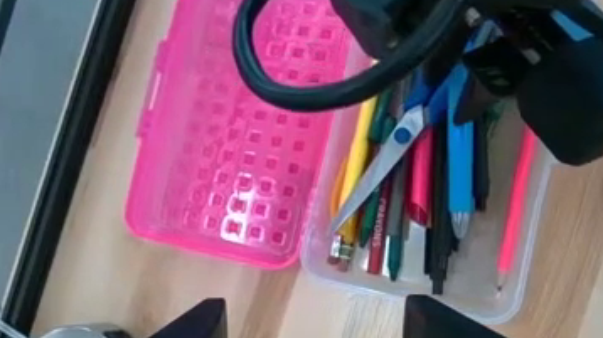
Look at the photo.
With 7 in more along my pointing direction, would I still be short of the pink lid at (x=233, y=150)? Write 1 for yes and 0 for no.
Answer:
1
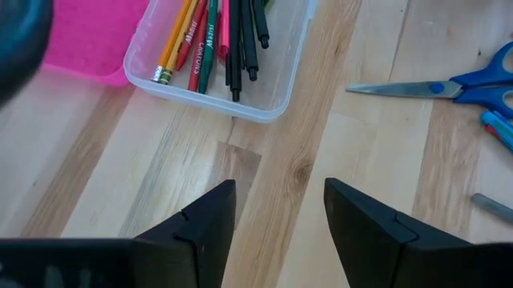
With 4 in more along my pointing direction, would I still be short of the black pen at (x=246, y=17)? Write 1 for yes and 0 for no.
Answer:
1
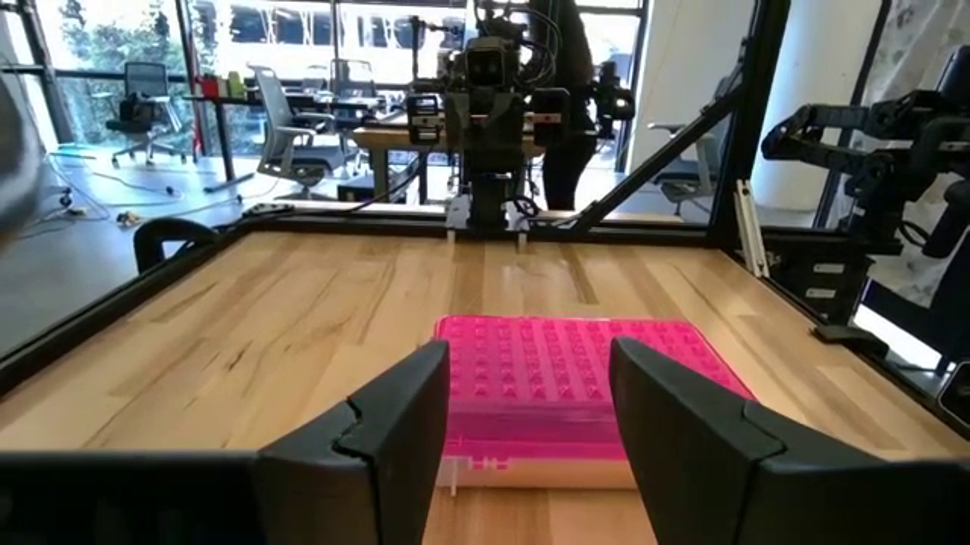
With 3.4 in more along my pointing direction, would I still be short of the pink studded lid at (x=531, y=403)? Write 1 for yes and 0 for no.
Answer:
1
